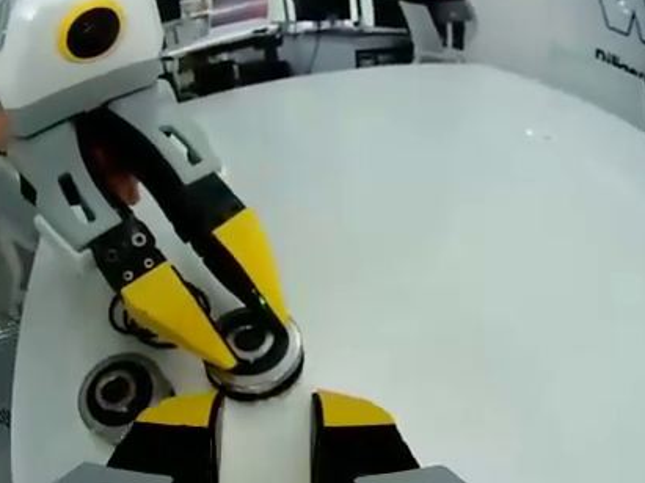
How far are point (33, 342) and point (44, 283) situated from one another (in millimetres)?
58

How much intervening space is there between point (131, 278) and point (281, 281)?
9.3 cm

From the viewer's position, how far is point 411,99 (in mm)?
486

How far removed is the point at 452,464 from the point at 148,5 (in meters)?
0.21

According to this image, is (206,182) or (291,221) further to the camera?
(291,221)

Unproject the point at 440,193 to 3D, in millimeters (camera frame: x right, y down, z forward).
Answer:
(97, -38, 258)

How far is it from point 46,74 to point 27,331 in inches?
6.46

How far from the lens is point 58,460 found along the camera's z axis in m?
0.09

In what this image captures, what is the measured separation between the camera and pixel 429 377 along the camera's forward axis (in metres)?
0.14

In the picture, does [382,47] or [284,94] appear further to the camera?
[382,47]

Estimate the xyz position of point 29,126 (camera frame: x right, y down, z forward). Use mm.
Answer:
(-108, -43, 82)

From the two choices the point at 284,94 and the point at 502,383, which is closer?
the point at 502,383

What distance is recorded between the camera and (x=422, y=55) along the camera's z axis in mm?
1643

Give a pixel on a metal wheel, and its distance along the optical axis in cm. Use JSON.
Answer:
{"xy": [255, 353], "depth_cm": 12.6}

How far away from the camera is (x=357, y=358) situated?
0.481ft

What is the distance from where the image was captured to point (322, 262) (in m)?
0.20

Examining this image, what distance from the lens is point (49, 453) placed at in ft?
0.29

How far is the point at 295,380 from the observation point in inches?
5.19
